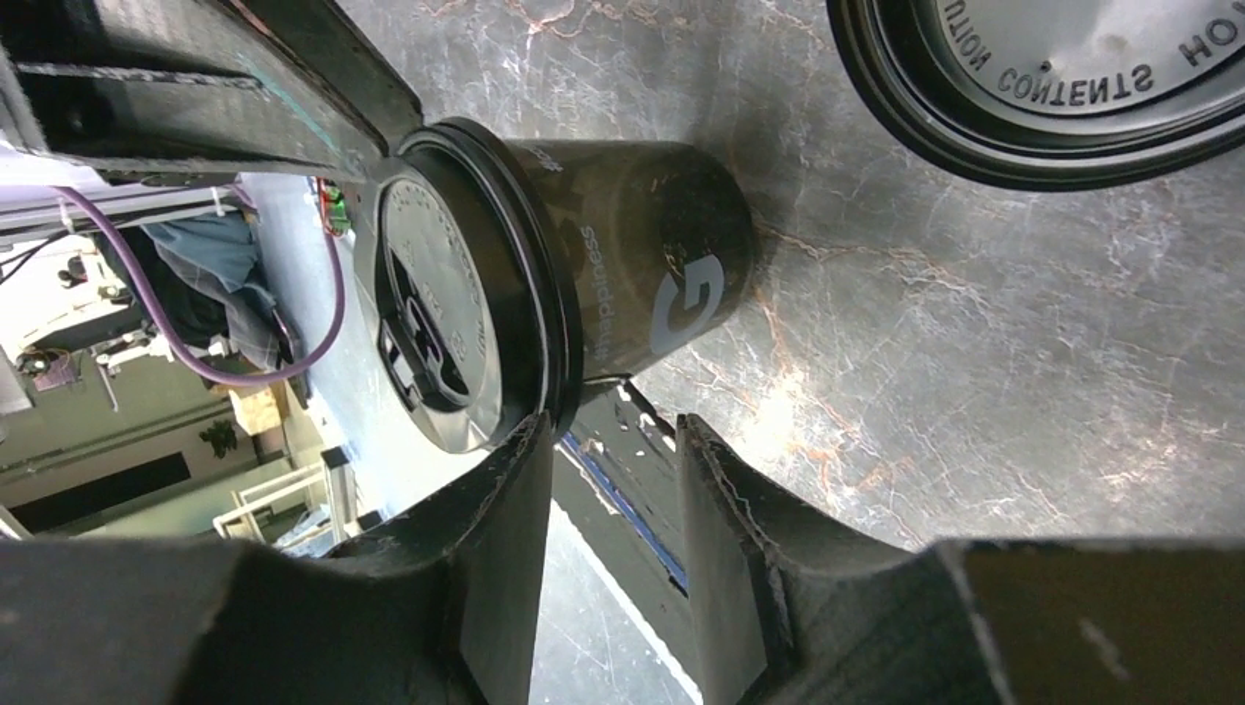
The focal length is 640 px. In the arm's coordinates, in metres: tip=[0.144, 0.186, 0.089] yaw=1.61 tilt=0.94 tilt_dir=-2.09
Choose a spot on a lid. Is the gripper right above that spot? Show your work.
Lid: pixel (1056, 94)
Where the gripper would land: (816, 332)
Offset right in the picture ≈ 0.056 m
Offset up in the picture ≈ 0.073 m
Picture right, in the arm's axes = (cos(yaw), sin(yaw)) = (cos(1.61), sin(1.61)) = (-0.039, 0.999)
Picture up, in the arm's axes = (-sin(yaw), cos(yaw)) = (-0.999, -0.039)
Move = offset right · picture right + offset up · picture up = 0.056 · (-0.039, 0.999) + 0.073 · (-0.999, -0.039) = (-0.075, 0.053) m
Goal = tip + move = (0.144, 0.186) + (-0.075, 0.053) = (0.069, 0.239) m
Length of the move = √((-0.075)² + 0.053²) = 0.092 m
Lined up (within 0.02 m)? 0.092 ≥ 0.02, so no
